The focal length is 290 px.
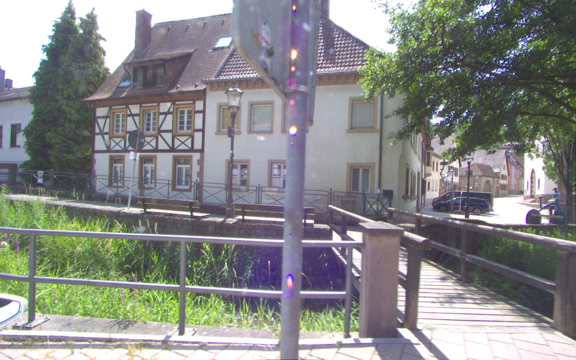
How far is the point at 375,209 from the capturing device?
13.3 m

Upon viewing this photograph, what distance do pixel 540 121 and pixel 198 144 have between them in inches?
632

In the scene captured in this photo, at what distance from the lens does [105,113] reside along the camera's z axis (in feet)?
59.3

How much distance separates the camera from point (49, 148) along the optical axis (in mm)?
19932

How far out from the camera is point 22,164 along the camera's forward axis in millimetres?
20065

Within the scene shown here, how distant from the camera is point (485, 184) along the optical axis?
66.4 metres

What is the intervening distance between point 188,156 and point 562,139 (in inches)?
904

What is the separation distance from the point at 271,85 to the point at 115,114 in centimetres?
1957

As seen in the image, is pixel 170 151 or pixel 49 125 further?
pixel 49 125

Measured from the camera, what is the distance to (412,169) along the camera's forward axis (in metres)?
17.0

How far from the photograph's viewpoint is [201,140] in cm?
1581

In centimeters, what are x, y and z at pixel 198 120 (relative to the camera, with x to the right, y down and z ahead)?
(-488, -336, 1590)

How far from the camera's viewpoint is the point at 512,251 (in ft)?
32.0

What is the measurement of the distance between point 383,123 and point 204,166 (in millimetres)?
9297

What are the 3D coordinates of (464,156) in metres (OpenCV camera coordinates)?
(6.10, -0.98, 10.20)

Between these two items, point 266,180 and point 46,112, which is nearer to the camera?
point 266,180

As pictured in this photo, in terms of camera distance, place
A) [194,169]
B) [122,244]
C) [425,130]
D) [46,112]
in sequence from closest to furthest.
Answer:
[122,244], [425,130], [194,169], [46,112]

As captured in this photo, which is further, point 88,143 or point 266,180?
point 88,143

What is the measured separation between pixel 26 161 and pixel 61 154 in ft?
9.05

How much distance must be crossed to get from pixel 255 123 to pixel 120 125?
922 centimetres

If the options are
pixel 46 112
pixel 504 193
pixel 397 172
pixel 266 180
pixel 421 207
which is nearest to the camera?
pixel 397 172

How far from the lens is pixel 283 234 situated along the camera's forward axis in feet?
24.0

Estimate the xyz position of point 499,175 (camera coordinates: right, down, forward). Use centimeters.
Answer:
(5036, -233, 7042)
